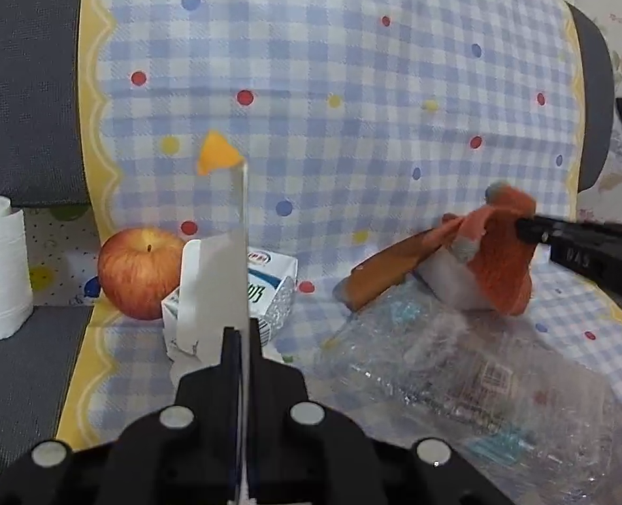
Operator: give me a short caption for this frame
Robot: A gripper camera view of assorted items on a checked, polka-dotted cloth.
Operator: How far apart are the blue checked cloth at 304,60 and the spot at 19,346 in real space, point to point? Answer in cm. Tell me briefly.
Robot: Just about 31.7 cm.
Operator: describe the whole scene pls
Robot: A blue and white checked cloth with colored dots and a yellow scalloped border is draped over a dark grey seat or couch. On it are a red apple, a white carton, an orange cloth-like item and some crumpled clear plastic packaging, with a white roll off to the left. Black gripper parts show at the bottom, and another black arm-like part reaches in from the right by the orange item.
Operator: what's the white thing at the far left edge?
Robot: It looks like a roll of white paper, only partly in view.
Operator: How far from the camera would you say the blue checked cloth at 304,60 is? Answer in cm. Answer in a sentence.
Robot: It's roughly 28.7 cm from the lens.
